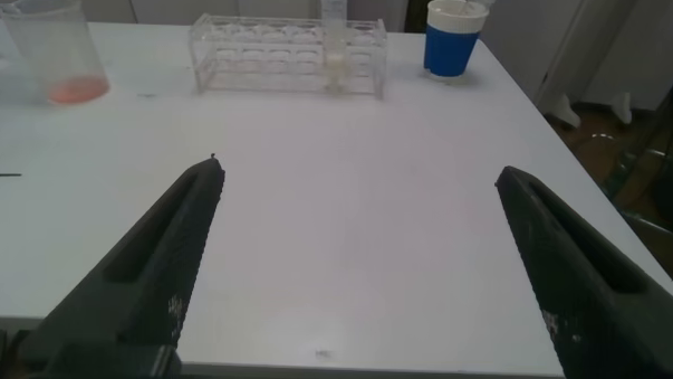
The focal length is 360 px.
1. For this photo, is pixel column 541, row 47 or pixel column 140, row 113 closer to the camera?
pixel column 140, row 113
2. Tell me the distance from the viewpoint to pixel column 305, row 18.
approximately 106.5 cm
3. What's the distance from my viewpoint to pixel column 126, row 208?
approximately 30.6 cm
4. Let me check the distance from pixel column 140, row 113 to pixel column 541, row 47.
approximately 153.3 cm
